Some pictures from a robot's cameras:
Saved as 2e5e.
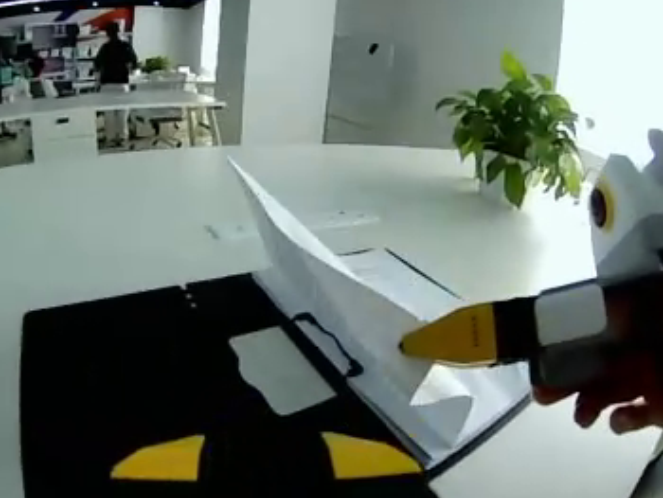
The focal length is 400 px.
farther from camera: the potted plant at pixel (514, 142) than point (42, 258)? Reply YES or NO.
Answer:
YES.
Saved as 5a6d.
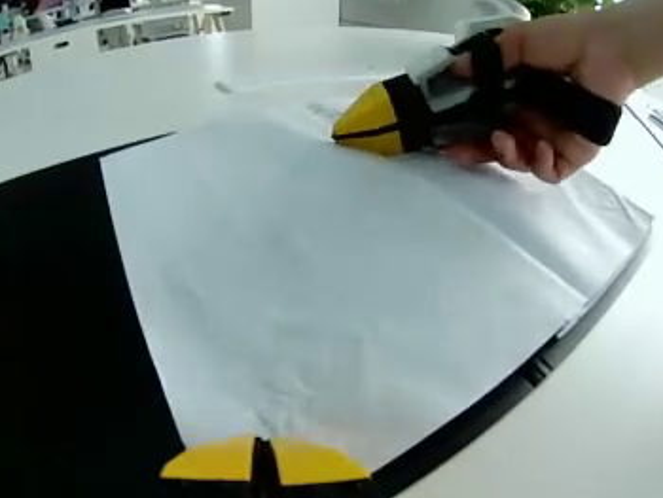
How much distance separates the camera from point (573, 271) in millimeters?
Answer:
Looks like 193 millimetres.
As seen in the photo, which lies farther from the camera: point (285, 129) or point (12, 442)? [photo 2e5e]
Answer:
I think point (285, 129).
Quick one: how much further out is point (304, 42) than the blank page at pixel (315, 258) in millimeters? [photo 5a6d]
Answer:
Point (304, 42) sits 568 millimetres further back.
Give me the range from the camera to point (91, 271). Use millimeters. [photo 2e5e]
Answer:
427 millimetres or so.
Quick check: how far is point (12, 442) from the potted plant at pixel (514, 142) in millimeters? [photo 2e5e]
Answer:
Around 993 millimetres, point to point.
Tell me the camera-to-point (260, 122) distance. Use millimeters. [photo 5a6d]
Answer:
The camera is 327 millimetres from point (260, 122).
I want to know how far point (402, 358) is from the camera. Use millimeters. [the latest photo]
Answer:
Around 149 millimetres.
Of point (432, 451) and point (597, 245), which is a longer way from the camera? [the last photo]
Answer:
Point (597, 245) is the farther one.
